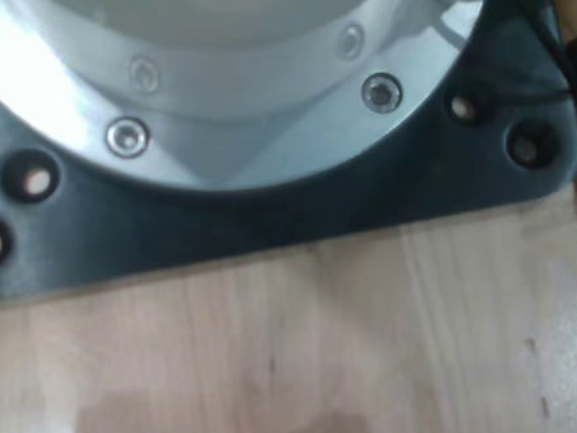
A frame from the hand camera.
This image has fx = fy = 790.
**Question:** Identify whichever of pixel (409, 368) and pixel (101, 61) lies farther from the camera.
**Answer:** Pixel (409, 368).

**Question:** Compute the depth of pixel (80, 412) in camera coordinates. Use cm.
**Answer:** About 17.5 cm.

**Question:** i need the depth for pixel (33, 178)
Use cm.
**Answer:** About 17.8 cm.

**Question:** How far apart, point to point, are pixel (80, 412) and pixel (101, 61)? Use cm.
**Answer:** About 9.0 cm.

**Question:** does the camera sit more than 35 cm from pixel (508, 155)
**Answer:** No.

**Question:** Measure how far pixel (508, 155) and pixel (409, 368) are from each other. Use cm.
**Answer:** About 5.5 cm.

